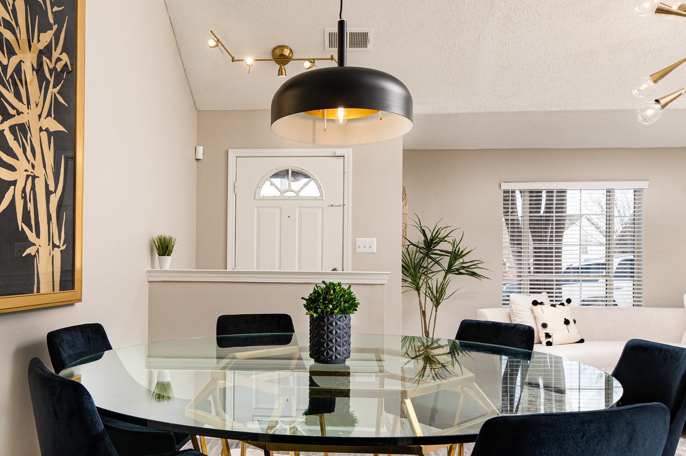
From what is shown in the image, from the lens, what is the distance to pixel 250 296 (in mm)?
3206

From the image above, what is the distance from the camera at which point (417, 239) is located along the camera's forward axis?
18.7ft

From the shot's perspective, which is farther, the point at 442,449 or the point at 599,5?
the point at 599,5

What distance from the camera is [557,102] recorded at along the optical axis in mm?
4481

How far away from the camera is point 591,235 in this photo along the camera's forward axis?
574 cm

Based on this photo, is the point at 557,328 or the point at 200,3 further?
the point at 557,328

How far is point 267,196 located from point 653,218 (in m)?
4.03

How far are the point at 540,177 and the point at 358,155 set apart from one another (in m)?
2.32

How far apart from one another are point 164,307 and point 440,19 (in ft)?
9.00

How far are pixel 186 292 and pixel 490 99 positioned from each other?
9.46ft

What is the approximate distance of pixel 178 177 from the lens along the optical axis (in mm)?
3951

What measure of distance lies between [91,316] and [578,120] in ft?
14.0

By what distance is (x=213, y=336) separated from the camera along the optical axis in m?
2.65

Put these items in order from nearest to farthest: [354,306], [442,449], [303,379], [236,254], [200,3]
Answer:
[303,379] < [354,306] < [442,449] < [200,3] < [236,254]

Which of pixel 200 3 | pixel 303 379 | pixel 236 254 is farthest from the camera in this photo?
pixel 236 254

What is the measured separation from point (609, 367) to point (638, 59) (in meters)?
2.40

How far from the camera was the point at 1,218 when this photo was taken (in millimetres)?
1661

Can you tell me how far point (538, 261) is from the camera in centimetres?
572

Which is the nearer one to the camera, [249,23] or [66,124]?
[66,124]

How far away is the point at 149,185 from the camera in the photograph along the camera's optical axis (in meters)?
3.25

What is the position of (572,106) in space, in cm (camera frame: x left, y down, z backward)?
(-184, -97, -450)

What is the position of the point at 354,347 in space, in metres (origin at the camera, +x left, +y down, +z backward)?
(-0.05, 0.52, -2.23)

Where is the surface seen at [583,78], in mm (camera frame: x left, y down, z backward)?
(-1830, -1136, -4307)
